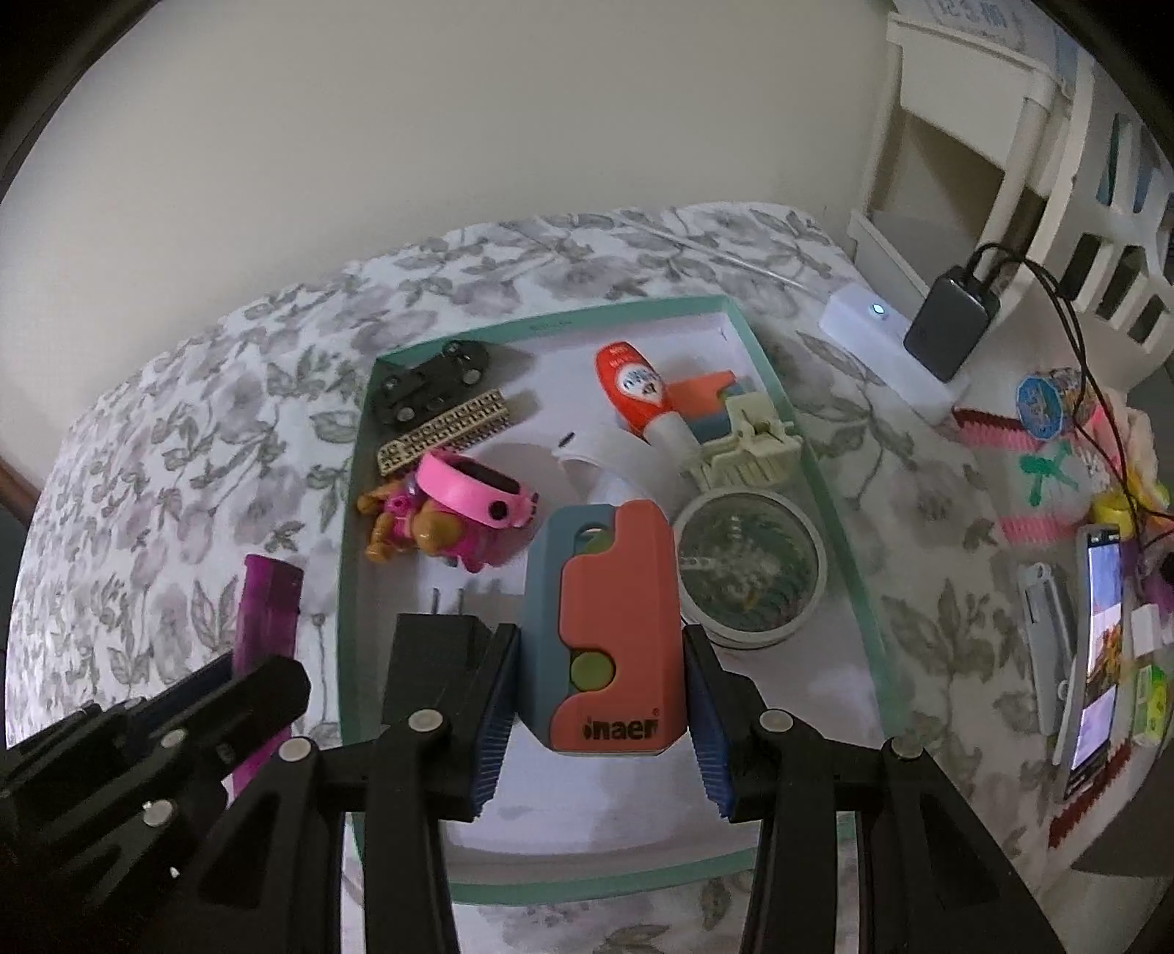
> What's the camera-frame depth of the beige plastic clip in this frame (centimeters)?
Measured from the camera, the beige plastic clip is 18.0 centimetres away.
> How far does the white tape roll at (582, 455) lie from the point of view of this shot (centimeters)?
The white tape roll at (582, 455) has a depth from the camera of 18.4 centimetres.
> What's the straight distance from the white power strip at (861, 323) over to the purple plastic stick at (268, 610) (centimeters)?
The segment joining the white power strip at (861, 323) and the purple plastic stick at (268, 610) has a length of 34.2 centimetres.
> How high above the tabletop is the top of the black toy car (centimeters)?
Measured up from the tabletop, the highest point of the black toy car is at 2.8 centimetres.
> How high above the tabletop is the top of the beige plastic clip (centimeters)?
The top of the beige plastic clip is 4.5 centimetres above the tabletop.
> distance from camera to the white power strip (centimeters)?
The z-distance from the camera to the white power strip is 24.3 centimetres.
